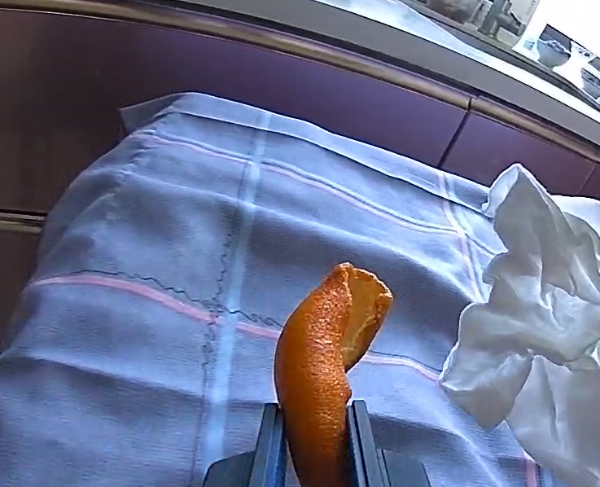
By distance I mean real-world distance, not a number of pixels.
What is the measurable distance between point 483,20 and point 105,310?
4.006 feet

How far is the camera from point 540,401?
0.533 ft

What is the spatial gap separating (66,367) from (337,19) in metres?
0.53

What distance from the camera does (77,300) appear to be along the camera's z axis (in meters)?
0.20

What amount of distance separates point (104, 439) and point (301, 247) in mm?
155

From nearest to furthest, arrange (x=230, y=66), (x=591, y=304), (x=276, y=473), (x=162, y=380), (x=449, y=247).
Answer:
(x=276, y=473) → (x=591, y=304) → (x=162, y=380) → (x=449, y=247) → (x=230, y=66)

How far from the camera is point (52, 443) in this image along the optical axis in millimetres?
151

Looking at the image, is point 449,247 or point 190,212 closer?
point 190,212

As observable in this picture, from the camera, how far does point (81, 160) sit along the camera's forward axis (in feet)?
2.03

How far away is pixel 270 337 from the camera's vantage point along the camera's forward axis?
0.23 meters

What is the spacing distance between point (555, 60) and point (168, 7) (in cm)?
117.9

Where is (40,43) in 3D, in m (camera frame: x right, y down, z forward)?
(-0.305, -0.242, 0.503)

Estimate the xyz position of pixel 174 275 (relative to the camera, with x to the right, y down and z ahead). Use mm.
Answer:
(-60, 15, 235)

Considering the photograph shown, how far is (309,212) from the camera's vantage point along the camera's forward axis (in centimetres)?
32.0

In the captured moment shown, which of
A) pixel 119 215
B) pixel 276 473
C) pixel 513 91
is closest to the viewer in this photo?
pixel 276 473

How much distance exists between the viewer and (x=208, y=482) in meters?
0.09

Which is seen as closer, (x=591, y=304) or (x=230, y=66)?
(x=591, y=304)

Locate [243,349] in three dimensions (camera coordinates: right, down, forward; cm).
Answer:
(-2.6, 4.7, 22.1)

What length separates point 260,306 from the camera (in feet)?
0.81

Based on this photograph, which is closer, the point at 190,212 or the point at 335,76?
the point at 190,212

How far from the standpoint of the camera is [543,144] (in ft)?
2.53

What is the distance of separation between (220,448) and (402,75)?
23.11 inches

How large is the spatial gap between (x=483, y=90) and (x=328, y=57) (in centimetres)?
25.0
